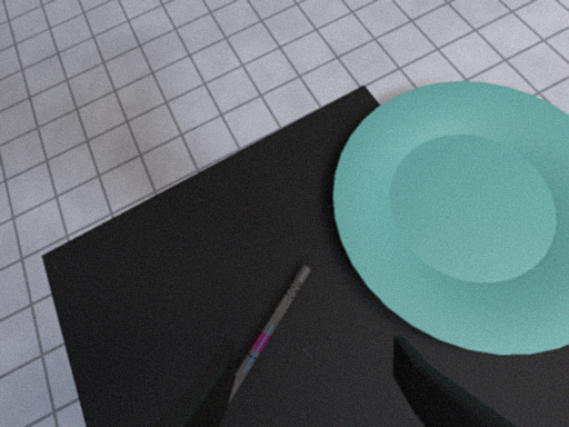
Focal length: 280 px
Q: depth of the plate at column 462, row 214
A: I'd say 23.2 cm.
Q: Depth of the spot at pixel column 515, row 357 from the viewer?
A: It's 20.3 cm away.
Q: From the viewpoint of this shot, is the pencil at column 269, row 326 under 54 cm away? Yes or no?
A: Yes
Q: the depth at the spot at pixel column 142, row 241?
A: Close to 25.4 cm.
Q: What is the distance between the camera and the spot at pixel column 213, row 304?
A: Roughly 23.3 cm from the viewpoint.
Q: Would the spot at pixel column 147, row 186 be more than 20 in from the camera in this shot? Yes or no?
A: No
